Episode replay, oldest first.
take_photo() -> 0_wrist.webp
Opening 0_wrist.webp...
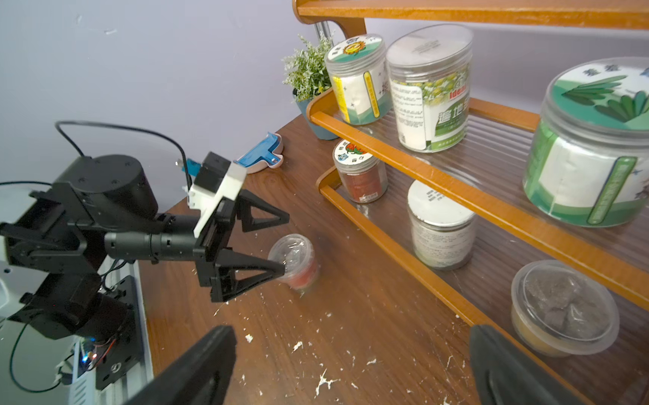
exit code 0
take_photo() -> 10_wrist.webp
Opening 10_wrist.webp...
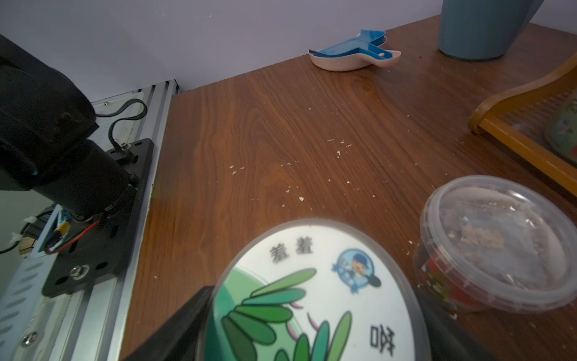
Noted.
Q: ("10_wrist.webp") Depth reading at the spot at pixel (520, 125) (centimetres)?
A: 22.2 centimeters
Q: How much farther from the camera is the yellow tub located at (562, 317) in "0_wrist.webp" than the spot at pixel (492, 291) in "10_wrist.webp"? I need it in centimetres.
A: 12.8 centimeters
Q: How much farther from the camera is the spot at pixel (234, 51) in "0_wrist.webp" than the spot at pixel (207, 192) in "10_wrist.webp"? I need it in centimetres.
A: 38.7 centimeters
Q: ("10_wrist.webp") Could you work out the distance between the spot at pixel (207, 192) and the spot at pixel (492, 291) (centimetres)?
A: 25.7 centimeters
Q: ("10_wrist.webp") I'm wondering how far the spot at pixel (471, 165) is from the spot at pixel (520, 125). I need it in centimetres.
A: 8.4 centimeters
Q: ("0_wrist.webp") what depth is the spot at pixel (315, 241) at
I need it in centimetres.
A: 47.5 centimeters
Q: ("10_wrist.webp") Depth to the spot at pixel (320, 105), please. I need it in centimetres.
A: 32.9 centimeters
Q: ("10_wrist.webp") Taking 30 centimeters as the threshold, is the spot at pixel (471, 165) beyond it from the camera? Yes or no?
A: No
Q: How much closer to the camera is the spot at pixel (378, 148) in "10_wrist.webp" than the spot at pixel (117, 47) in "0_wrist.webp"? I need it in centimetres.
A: 29.3 centimeters
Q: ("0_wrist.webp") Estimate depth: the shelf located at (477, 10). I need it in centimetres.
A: 16.0 centimeters
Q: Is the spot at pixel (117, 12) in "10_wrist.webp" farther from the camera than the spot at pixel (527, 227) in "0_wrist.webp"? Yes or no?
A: Yes
